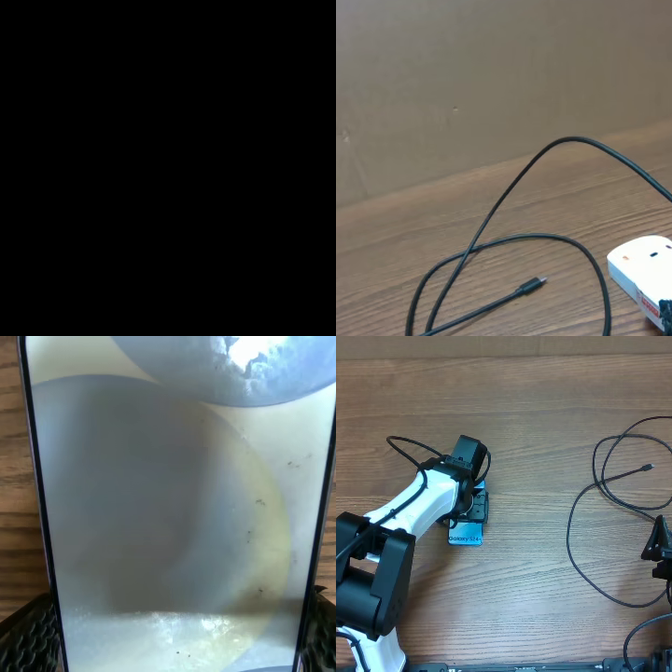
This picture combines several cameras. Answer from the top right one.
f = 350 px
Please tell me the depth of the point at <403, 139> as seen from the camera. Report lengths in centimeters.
60.0 cm
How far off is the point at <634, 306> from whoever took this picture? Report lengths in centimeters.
30.1 cm
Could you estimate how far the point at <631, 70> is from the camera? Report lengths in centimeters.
60.8 cm
